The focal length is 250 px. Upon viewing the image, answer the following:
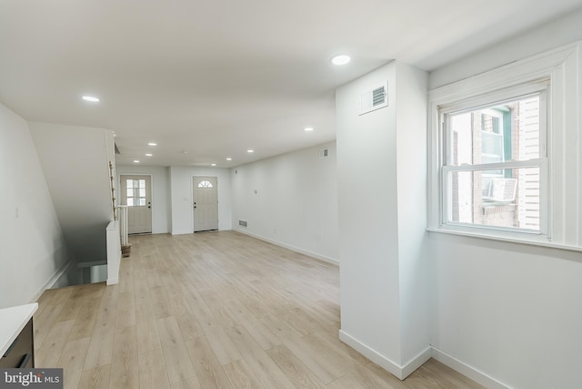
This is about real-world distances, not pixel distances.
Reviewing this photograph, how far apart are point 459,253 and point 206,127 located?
345 centimetres

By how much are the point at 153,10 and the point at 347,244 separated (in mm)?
2169

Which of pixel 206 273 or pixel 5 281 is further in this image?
pixel 206 273

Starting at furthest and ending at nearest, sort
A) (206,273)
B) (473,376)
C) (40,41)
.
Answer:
(206,273), (473,376), (40,41)

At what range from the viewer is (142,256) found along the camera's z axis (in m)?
5.73

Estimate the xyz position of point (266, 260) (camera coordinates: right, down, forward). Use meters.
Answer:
(-0.51, 1.40, 5.33)

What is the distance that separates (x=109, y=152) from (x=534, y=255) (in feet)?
17.3

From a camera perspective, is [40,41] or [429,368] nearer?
[40,41]

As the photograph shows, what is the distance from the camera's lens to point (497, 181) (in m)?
1.85

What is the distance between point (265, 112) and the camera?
306 centimetres

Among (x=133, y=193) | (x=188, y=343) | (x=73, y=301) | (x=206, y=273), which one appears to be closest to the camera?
(x=188, y=343)

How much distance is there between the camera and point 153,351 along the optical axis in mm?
2268

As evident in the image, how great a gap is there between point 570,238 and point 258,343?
2430mm

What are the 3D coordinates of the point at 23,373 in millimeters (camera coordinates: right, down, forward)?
(-1089, 725, 1017)

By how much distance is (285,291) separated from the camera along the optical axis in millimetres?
3654

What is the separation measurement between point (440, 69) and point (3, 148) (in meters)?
4.41

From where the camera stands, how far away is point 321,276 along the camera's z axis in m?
4.27

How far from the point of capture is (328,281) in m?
4.00

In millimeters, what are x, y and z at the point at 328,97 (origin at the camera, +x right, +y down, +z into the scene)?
(395, -1009, 2617)

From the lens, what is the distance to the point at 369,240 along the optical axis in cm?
212

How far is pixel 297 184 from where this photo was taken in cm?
592

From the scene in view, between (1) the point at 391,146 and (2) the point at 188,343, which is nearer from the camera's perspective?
(1) the point at 391,146

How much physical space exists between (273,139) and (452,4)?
3562mm
